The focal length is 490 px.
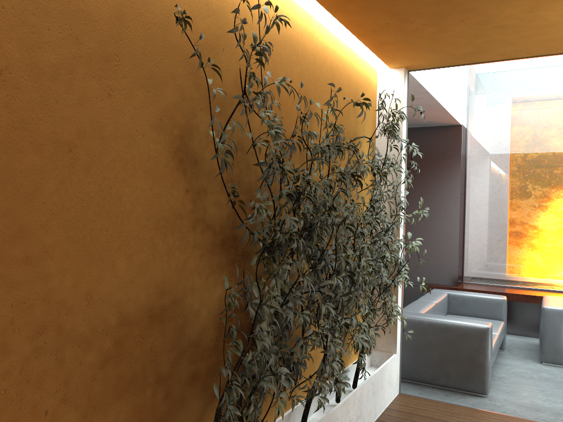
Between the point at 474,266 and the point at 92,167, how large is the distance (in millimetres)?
6930

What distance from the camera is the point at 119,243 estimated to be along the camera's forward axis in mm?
1864

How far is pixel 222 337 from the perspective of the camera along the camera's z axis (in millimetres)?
2472

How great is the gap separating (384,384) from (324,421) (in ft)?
4.15

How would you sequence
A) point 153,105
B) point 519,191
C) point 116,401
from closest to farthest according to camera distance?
point 116,401, point 153,105, point 519,191

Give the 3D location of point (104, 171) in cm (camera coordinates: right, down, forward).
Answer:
(-65, -15, 179)

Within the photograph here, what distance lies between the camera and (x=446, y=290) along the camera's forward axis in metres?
6.43

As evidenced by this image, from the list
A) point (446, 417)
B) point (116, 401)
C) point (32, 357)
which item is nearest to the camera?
point (32, 357)

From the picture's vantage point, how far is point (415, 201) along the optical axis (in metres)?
7.51

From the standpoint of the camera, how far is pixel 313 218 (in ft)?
8.93

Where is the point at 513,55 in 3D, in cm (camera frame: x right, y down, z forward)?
(191, -128, 401)

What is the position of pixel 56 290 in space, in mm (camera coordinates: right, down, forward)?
(-754, 266, 1632)

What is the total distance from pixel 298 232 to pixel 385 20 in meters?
1.71

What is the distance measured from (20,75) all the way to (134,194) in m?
0.60

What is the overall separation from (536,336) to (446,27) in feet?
16.5

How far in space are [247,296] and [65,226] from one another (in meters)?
0.83

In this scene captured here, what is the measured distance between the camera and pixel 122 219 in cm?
188

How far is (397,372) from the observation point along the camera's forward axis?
447 centimetres

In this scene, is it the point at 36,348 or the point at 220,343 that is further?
the point at 220,343

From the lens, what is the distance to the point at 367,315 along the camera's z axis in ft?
11.5

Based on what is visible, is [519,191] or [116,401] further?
[519,191]

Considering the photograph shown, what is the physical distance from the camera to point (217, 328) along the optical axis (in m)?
2.44

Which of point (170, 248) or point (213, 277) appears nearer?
point (170, 248)
